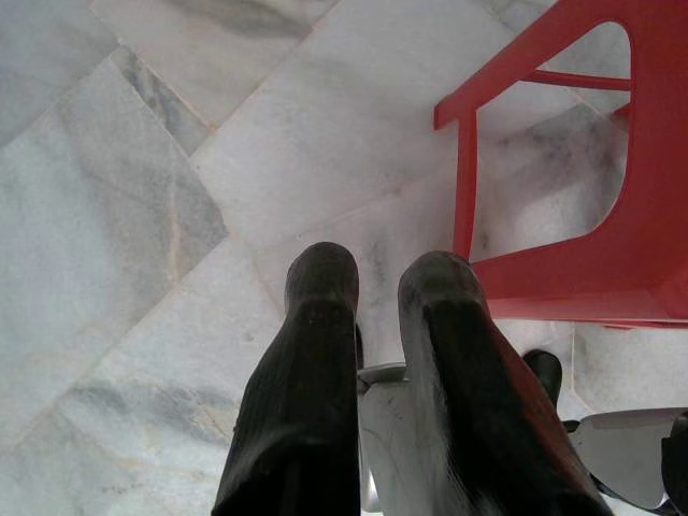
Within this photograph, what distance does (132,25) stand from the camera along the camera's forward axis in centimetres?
64.9

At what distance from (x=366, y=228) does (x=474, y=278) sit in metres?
0.570

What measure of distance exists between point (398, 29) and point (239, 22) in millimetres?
244

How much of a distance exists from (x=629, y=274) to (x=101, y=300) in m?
0.652

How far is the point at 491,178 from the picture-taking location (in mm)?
665

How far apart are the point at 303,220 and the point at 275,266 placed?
7.9cm

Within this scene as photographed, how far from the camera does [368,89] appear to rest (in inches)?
26.08

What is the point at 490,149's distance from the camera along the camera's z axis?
665mm

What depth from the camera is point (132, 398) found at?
63.1 cm

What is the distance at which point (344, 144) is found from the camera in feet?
2.157

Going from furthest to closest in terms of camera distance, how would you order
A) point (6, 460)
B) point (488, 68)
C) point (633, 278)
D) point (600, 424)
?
point (6, 460)
point (488, 68)
point (600, 424)
point (633, 278)

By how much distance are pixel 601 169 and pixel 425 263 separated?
0.706m

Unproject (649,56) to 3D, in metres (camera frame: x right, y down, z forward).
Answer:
(0.187, -0.124, 0.267)

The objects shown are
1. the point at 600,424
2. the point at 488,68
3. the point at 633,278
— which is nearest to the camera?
the point at 633,278

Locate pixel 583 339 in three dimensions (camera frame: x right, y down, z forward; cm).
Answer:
(36.3, 12.8, 66.7)

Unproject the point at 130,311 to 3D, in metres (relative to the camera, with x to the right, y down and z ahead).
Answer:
(-0.320, 0.080, 0.635)

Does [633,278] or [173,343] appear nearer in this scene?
[633,278]

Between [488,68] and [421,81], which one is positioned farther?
[421,81]

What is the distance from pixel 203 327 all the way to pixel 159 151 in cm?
27.1

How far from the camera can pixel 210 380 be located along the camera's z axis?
0.637 metres

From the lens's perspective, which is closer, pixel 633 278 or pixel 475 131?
pixel 633 278

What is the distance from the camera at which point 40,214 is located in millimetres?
636

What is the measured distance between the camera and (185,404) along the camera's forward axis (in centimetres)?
63.4
